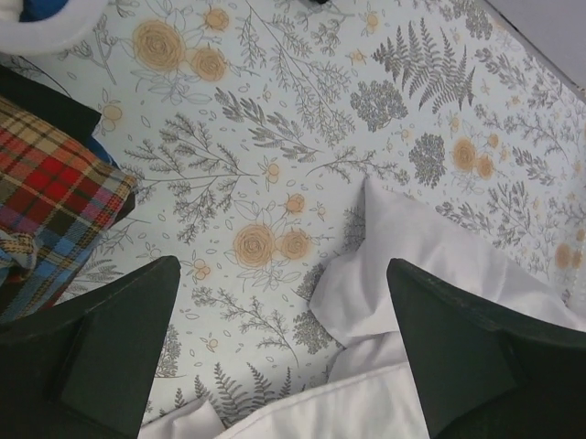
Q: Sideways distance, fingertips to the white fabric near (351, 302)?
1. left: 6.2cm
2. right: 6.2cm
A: 2
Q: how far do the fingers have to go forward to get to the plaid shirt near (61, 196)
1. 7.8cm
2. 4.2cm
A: 2
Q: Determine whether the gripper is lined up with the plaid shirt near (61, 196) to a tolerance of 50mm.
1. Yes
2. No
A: 2
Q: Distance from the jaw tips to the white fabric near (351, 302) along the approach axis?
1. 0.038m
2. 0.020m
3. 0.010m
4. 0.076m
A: 4
